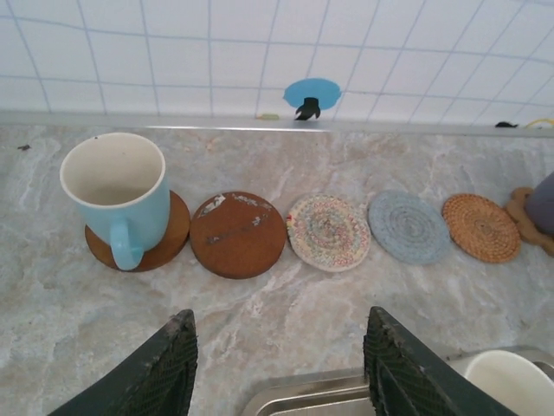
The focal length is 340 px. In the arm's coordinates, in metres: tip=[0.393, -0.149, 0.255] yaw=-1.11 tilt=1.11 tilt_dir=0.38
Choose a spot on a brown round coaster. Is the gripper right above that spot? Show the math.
Brown round coaster: pixel (165, 247)
Where the gripper would land: (232, 410)
Offset right in the image ~ -0.083 m
Offset up in the image ~ 0.150 m
Image right, in the arm's axes = (cos(yaw), sin(yaw)) = (cos(-1.11), sin(-1.11)) = (0.445, -0.896)
Image up, in the arm's axes = (-sin(yaw), cos(yaw)) = (0.896, 0.445)
Move = offset right * image right + offset up * image up = -0.083 * (0.445, -0.896) + 0.150 * (0.896, 0.445) = (0.097, 0.141) m
Goal = tip + move = (0.393, -0.149) + (0.097, 0.141) = (0.490, -0.008) m
Length of the move = sqrt(0.097**2 + 0.141**2) = 0.171 m
Lined up (within 0.02 m)? 0.171 >= 0.02, so no
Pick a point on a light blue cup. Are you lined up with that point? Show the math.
Light blue cup: pixel (117, 195)
Where the gripper would land: (232, 410)
Offset right in the image ~ -0.133 m
Offset up in the image ~ 0.183 m
Image right, in the arm's axes = (cos(yaw), sin(yaw)) = (cos(-1.11), sin(-1.11)) = (0.445, -0.896)
Image up, in the arm's axes = (-sin(yaw), cos(yaw)) = (0.896, 0.445)
Move = offset right * image right + offset up * image up = -0.133 * (0.445, -0.896) + 0.183 * (0.896, 0.445) = (0.105, 0.201) m
Goal = tip + move = (0.393, -0.149) + (0.105, 0.201) = (0.498, 0.052) m
Length of the move = sqrt(0.105**2 + 0.201**2) = 0.227 m
Lined up (within 0.02 m)? 0.227 >= 0.02, so no
